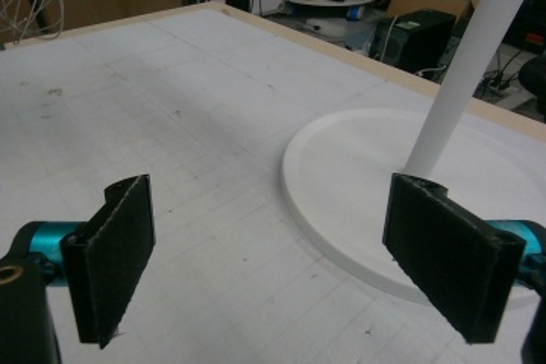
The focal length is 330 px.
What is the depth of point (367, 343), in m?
0.171
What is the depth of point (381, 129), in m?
0.302
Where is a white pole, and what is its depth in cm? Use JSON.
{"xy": [443, 109], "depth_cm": 21.2}
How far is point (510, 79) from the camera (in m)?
1.883
